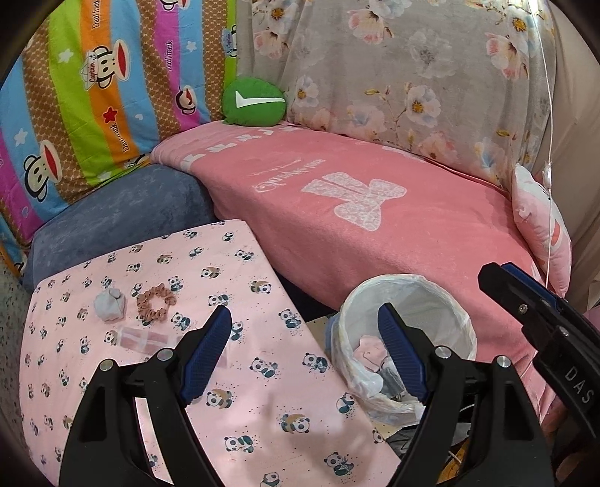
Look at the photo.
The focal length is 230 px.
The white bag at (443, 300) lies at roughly 36 centimeters from the camera.
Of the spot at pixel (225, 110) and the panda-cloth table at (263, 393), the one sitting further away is the spot at pixel (225, 110).
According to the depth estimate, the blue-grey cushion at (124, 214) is 54 centimeters from the camera.
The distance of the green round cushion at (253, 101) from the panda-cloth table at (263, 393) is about 121 centimeters.
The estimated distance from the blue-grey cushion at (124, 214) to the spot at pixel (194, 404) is 60 centimeters.
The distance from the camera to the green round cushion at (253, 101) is 100 centimeters.
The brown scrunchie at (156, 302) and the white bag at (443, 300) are 50 centimeters apart.
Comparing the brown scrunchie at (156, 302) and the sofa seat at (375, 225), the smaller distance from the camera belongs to the brown scrunchie.
